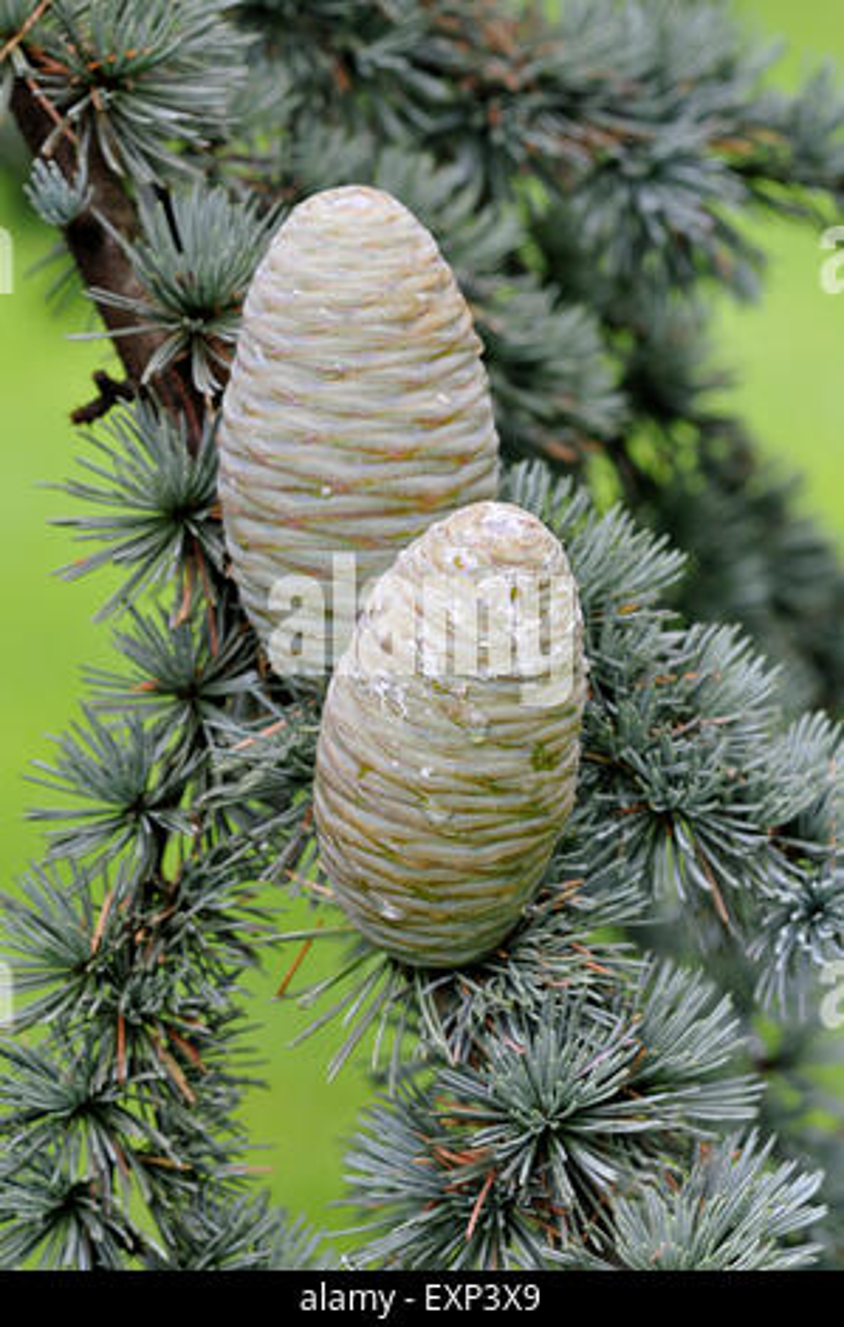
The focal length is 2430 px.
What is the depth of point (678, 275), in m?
0.61
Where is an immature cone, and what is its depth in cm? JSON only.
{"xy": [345, 407], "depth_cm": 40.5}
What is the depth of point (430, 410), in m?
0.41
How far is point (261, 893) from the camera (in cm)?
44.9
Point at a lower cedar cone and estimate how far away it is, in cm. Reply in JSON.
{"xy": [455, 735], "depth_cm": 38.5}
